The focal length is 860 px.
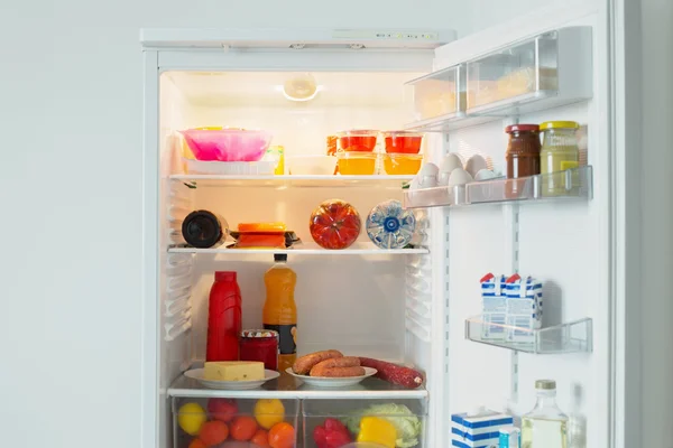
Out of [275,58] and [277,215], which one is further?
[277,215]

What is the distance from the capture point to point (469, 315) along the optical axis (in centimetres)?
214

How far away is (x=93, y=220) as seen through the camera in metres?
2.73

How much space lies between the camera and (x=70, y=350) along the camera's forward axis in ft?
8.96

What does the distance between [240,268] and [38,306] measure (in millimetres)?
658

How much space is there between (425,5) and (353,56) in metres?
0.45

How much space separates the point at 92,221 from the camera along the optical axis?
273cm

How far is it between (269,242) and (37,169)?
0.79m

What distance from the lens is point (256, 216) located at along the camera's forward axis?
2906 mm

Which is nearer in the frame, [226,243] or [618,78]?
[618,78]

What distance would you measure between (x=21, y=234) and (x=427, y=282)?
1.30 m

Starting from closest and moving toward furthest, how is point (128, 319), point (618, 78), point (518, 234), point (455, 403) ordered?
point (618, 78)
point (518, 234)
point (455, 403)
point (128, 319)

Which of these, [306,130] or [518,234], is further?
[306,130]

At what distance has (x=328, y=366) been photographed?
2480 millimetres

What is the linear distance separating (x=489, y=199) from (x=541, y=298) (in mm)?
233

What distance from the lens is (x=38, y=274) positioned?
272 cm

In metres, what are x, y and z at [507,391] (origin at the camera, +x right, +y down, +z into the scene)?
(0.38, 0.37, 1.90)

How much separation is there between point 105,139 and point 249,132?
512 mm

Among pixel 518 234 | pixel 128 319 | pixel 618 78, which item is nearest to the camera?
pixel 618 78

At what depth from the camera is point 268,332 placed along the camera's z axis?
264 cm

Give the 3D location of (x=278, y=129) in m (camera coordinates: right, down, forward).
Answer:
(-0.20, -0.32, 2.92)

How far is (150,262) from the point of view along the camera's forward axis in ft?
7.70

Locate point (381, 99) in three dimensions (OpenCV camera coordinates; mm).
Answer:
(148, -407, 2783)
